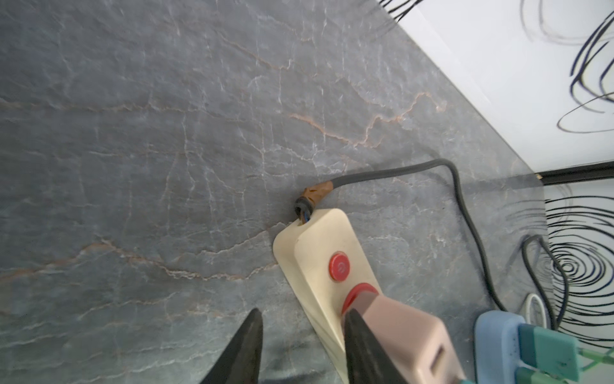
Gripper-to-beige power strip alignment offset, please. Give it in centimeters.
right 0.1, then up 0.8
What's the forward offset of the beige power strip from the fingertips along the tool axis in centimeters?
3.4
